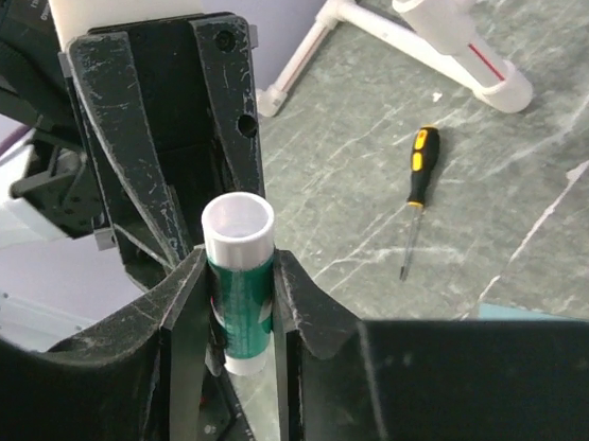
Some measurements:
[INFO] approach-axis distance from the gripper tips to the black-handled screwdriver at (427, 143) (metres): 0.261
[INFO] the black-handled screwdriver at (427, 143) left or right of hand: right
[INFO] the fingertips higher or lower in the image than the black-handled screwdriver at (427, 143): lower
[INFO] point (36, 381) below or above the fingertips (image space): below
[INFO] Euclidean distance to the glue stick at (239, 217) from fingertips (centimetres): 2.7
